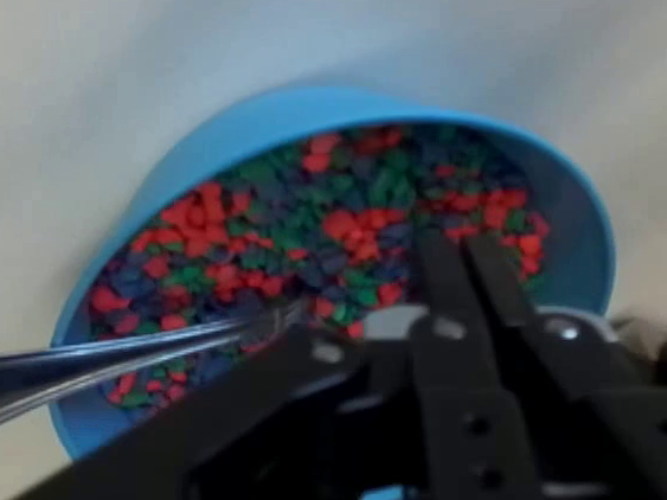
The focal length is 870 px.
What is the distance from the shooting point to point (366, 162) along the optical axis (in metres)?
0.246

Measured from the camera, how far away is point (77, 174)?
0.894 feet

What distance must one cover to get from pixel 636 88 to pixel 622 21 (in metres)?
0.032

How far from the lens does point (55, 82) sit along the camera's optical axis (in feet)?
0.818

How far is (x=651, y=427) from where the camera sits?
0.328 feet

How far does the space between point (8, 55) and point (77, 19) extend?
0.022 m

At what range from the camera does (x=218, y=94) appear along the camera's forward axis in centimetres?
26.9

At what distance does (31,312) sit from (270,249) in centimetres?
9.6

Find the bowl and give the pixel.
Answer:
(263,119)

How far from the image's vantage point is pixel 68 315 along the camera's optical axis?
0.727 ft

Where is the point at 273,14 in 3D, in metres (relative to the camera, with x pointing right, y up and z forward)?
(-0.018, 0.070, 0.256)

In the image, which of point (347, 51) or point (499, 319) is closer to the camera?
point (499, 319)

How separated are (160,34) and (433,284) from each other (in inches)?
5.54

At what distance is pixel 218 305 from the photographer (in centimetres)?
27.6

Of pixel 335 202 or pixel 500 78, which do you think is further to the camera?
pixel 500 78

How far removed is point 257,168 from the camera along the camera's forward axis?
0.230 metres

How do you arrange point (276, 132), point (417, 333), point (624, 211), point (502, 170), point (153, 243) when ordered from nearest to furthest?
1. point (417, 333)
2. point (276, 132)
3. point (153, 243)
4. point (502, 170)
5. point (624, 211)

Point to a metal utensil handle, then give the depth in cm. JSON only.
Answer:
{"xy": [2, 395], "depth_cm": 21.7}

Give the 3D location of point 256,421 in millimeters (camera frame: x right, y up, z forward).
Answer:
(-9, -21, 105)
